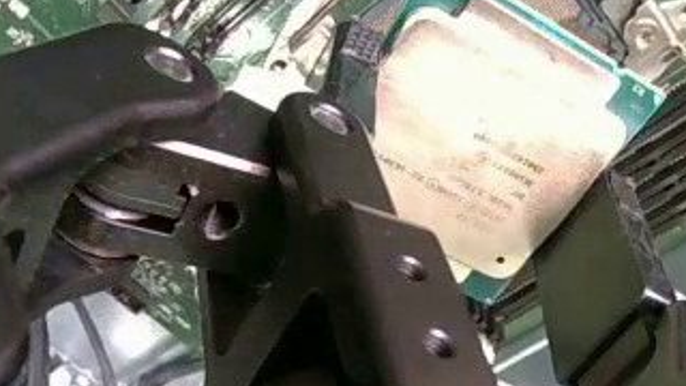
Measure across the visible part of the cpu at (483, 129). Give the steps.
Actual size ≈ 4.4 cm
Opposite edges: (377, 62), (582, 192)
Size in the image = √((582 − 377)² + (192 − 62)²) = 243 px
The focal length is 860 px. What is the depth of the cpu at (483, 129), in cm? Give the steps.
Distance = focal length × actual size ÷ size in the image = 860 × 4.4 ÷ 243 = 15.6 cm
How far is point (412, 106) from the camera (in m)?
0.144
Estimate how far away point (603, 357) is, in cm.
13.6
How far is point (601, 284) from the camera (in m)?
0.142
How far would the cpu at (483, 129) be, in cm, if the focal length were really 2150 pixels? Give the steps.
Distance = focal length × actual size ÷ size in the image = 2150 × 4.4 ÷ 243 = 38.9 cm
